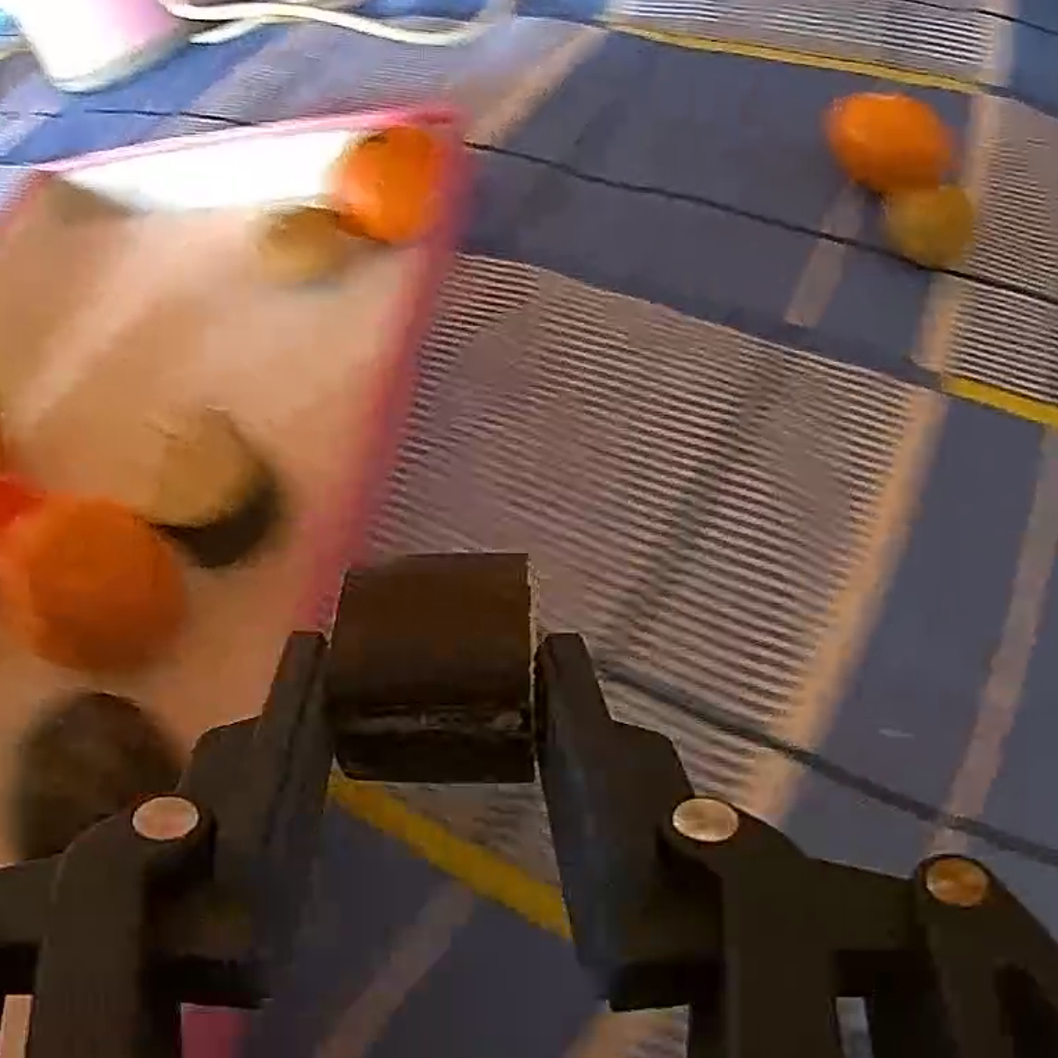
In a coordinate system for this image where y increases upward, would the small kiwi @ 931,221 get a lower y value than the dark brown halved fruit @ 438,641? no
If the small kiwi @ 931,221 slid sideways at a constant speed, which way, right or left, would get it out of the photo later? left
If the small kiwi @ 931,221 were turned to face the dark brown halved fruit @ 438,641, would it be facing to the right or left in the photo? left
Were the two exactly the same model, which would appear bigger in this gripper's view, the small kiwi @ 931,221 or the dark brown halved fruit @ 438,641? the dark brown halved fruit
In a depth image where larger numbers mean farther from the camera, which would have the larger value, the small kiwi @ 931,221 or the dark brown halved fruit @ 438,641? the small kiwi
